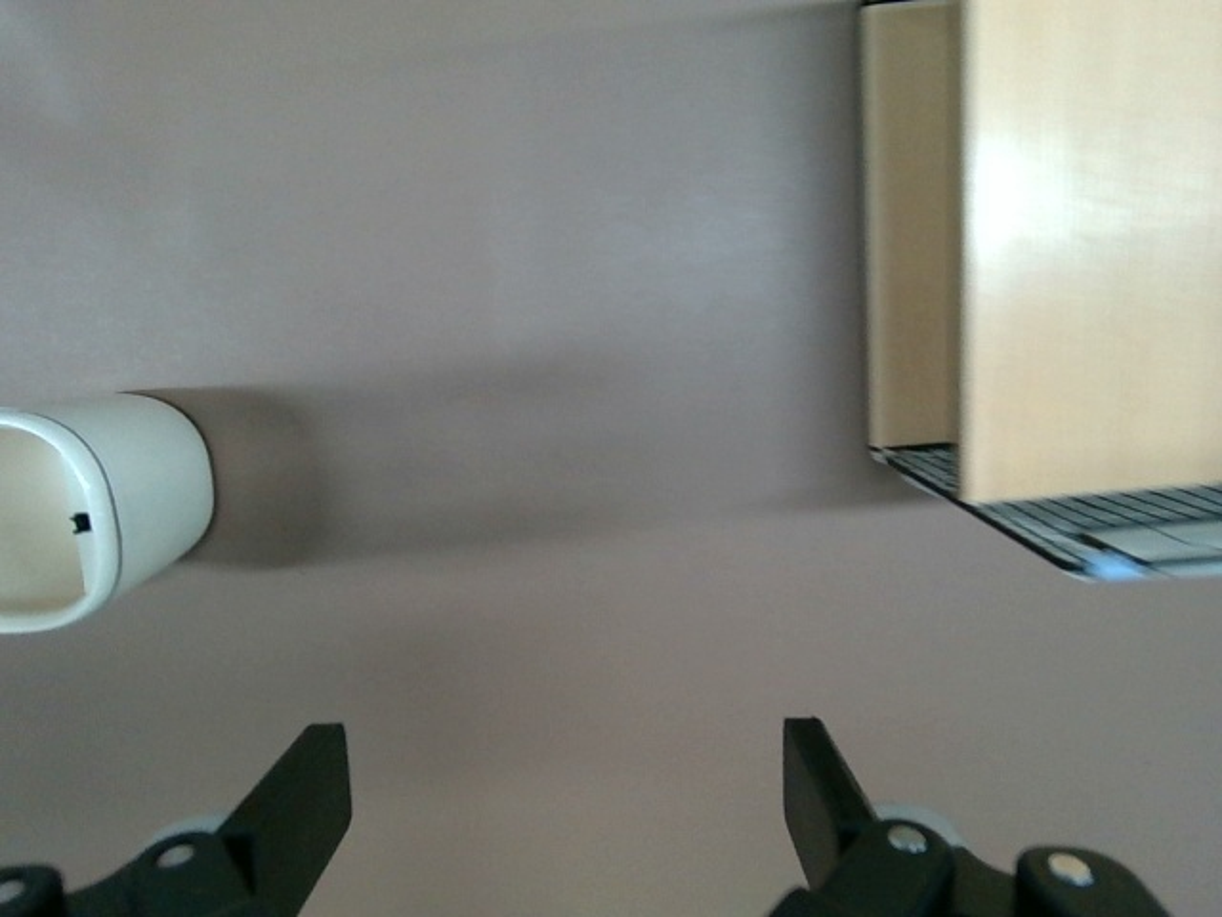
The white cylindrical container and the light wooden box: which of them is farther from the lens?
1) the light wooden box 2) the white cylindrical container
2
